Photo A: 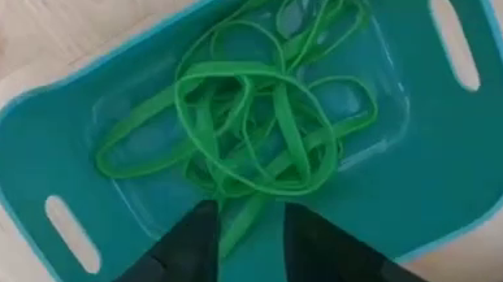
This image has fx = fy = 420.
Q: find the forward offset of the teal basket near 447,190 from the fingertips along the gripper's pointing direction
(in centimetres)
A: 3.4 cm
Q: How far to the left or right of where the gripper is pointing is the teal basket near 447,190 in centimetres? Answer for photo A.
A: right: 7.0 cm
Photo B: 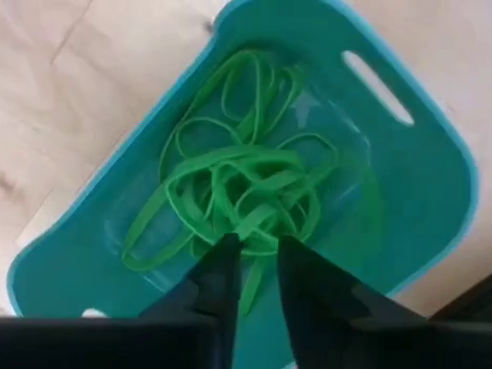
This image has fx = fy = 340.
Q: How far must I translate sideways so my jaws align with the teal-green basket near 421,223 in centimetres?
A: right: 5.8 cm
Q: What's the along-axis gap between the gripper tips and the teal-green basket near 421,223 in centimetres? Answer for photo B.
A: 1.2 cm
